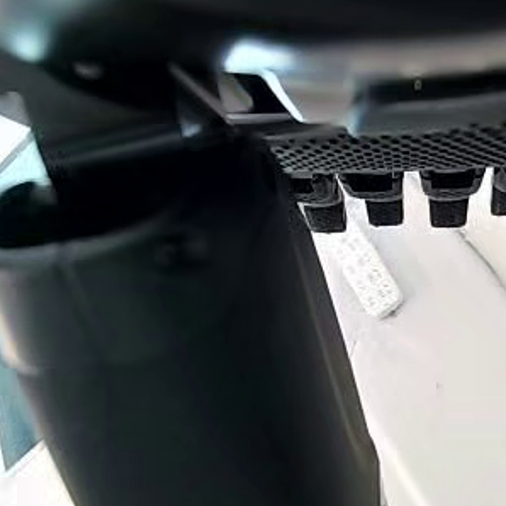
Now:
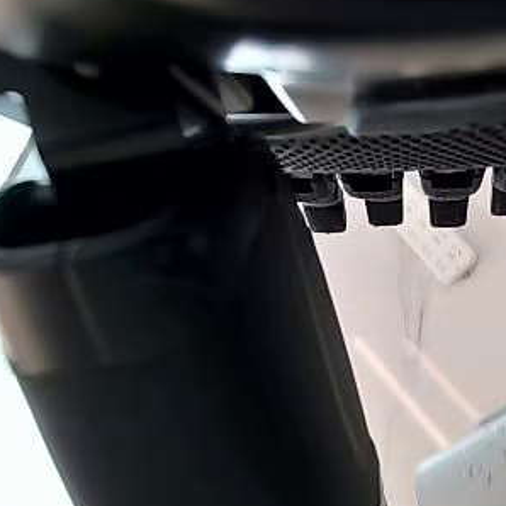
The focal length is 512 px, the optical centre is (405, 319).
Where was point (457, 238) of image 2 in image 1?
[389, 277]
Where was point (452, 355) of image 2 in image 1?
[360, 386]
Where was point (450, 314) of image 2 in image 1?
[366, 348]
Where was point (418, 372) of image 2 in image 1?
hidden
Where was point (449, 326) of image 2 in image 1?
[362, 359]
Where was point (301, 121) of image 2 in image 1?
on the gripper
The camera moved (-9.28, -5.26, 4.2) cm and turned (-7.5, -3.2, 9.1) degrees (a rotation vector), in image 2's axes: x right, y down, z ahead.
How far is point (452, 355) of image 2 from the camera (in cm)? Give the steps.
Same point in image 1: (360, 386)
Lens distortion: small
With the camera's turn undone = (360, 386) rotated by (7.5, 3.2, -9.1) degrees = (395, 323)
Parallax in x = 395 - 452 = -57 px
Pixels from centre = 395 - 405 = -10 px
Depth = (focal length * move right - pixels from centre * move ahead) / parallax = (512 * (-9.28) - (-10) * 4.2) / (-57) = (-4751.36 - (-42)) / (-57) = -4709.36 / (-57) = 82.6 cm
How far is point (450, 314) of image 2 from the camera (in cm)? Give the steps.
Same point in image 1: (366, 348)
Lens distortion: small
With the camera's turn undone = (366, 348) rotated by (7.5, 3.2, -9.1) degrees = (394, 285)
Parallax in x = 394 - 450 = -56 px
Pixels from centre = 394 - 405 = -11 px
Depth = (focal length * move right - pixels from centre * move ahead) / parallax = (512 * (-9.28) - (-11) * 4.2) / (-56) = (-4751.36 - (-46.2)) / (-56) = -4705.16 / (-56) = 84.0 cm
